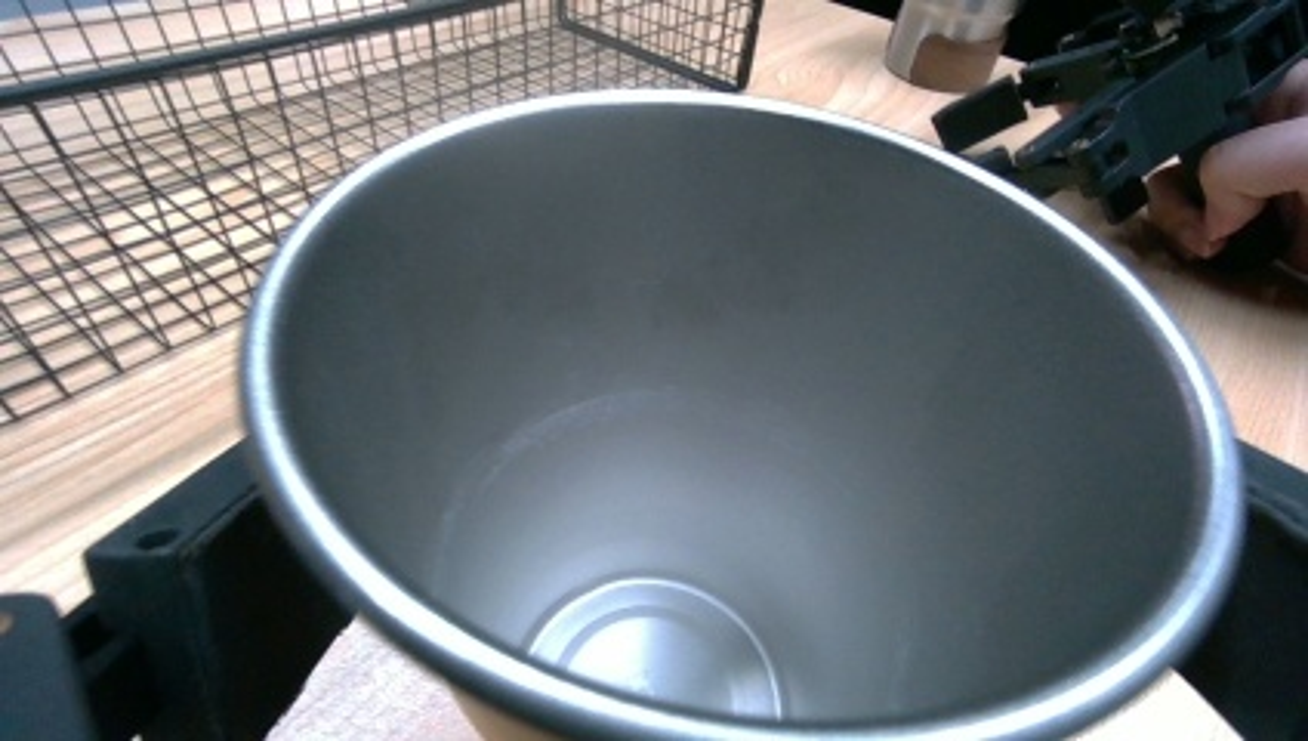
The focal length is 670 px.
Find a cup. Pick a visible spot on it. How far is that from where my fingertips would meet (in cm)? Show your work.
Where the fingertips would meet: pixel (711, 415), depth ≈ 11.4 cm
Cup: pixel (741, 402), depth ≈ 12.2 cm
Forward = object depth − fingertip depth = 12.2 − 11.4 = 0.8 cm
Right of the fingertips ≈ 0.6 cm
Down from the fingertips ≈ -0.2 cm
Total distance = √(forward² + right² + down²) = √(0.8² + 0.6² + (-0.2)²) = 1.0 cm
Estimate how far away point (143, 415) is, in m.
0.184
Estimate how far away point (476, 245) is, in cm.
8.8
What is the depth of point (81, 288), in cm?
21.6
